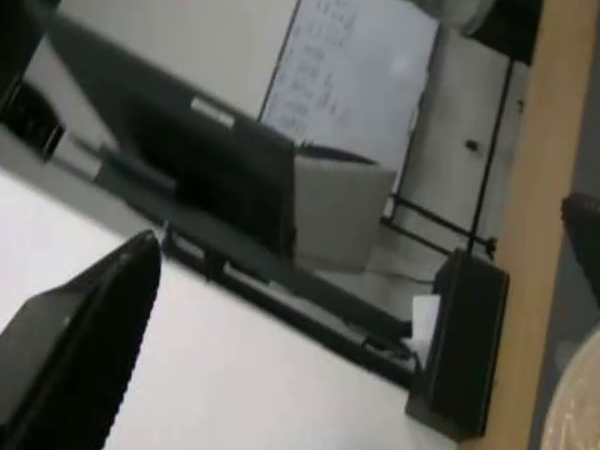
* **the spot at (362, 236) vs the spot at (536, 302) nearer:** the spot at (536, 302)
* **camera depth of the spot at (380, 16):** 3.2 m
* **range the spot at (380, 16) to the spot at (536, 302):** 2.8 m
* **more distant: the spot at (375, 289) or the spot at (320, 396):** the spot at (375, 289)
